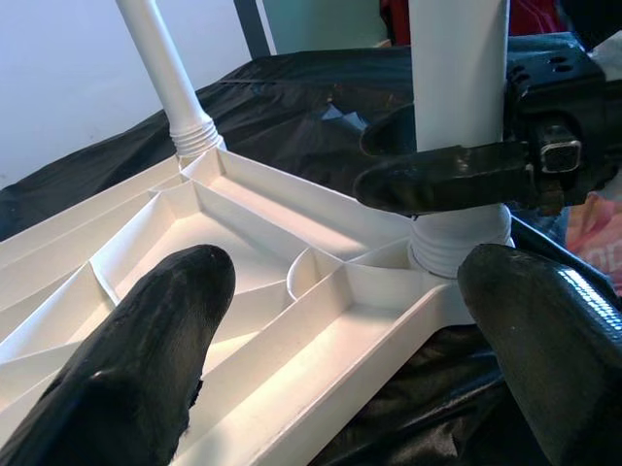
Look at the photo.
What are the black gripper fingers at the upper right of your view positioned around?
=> They are around an upright white leg of the upturned piece of furniture.
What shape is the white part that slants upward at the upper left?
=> It is a long, round cylinder.
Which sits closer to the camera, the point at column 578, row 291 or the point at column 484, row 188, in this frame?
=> The point at column 578, row 291.
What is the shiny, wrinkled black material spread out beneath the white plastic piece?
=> It looks like a black plastic sheet.
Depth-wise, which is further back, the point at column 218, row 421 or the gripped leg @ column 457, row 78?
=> The point at column 218, row 421.
